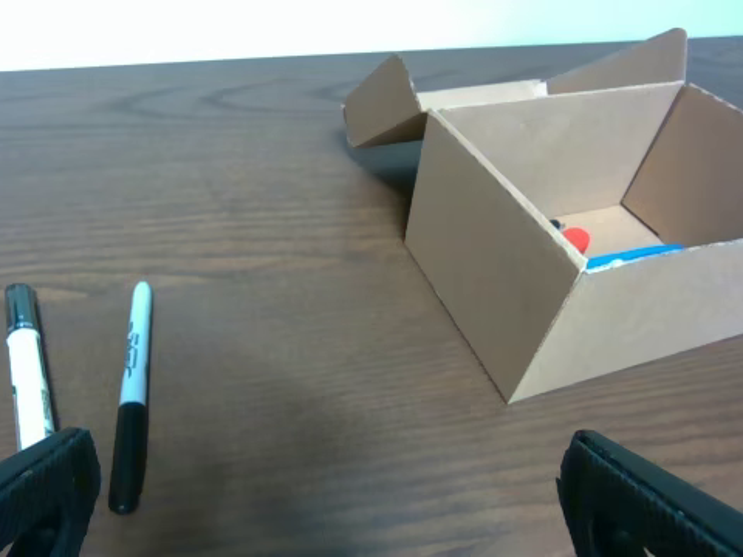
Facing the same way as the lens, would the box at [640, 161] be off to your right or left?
right
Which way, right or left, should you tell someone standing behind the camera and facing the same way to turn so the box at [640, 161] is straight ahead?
right
